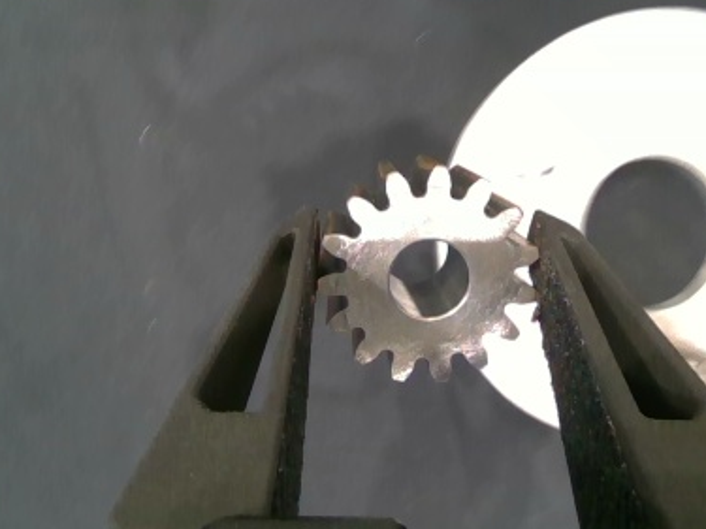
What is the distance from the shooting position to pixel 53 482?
206 mm

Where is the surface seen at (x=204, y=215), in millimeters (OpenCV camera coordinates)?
(-47, -16, 195)

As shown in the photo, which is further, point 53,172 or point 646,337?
point 53,172

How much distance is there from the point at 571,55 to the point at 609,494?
14.6cm

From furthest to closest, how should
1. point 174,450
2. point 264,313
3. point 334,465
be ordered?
point 334,465, point 264,313, point 174,450

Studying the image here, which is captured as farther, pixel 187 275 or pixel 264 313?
pixel 187 275

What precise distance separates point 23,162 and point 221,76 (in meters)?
0.067

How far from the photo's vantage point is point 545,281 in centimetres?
10.9

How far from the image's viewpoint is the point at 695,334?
0.202 meters

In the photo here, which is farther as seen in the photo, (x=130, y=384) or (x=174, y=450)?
(x=130, y=384)

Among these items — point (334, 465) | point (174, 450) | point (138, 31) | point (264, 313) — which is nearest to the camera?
point (174, 450)

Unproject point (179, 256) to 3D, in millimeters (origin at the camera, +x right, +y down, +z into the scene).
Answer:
(-55, -2, 197)

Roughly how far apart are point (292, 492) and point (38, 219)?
0.150 meters

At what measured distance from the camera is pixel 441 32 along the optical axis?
0.621 ft

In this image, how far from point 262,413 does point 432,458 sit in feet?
0.488

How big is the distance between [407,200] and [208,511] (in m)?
0.062

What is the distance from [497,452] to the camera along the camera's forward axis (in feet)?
0.695

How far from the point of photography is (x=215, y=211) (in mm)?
195

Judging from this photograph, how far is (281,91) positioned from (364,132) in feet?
0.094

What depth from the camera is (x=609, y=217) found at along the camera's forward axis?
20.0 centimetres

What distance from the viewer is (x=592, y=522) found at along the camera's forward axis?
0.284ft

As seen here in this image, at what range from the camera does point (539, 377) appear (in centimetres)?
20.3

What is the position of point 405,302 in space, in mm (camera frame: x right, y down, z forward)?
(10, 7, 117)
